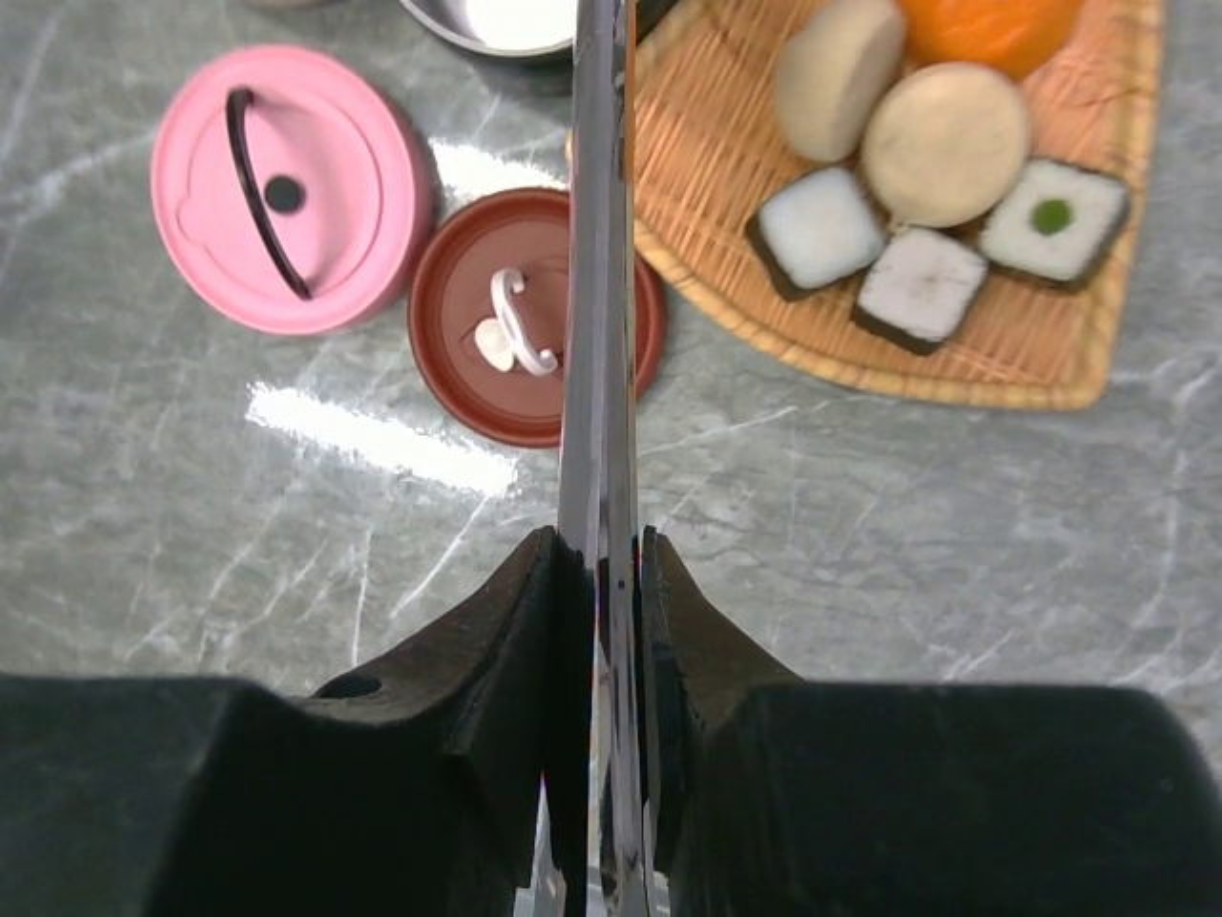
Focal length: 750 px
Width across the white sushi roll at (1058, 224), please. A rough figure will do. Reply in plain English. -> In reality, the white sushi roll at (1058, 224) is 4 cm wide.
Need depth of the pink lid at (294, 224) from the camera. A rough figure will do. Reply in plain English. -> Along the camera's viewing axis, the pink lid at (294, 224) is 33 cm out.
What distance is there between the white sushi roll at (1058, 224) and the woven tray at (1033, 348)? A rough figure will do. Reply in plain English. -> The white sushi roll at (1058, 224) and the woven tray at (1033, 348) are 5 cm apart.
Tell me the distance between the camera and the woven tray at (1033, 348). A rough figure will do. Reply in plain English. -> From where the picture was taken, the woven tray at (1033, 348) is about 30 cm away.
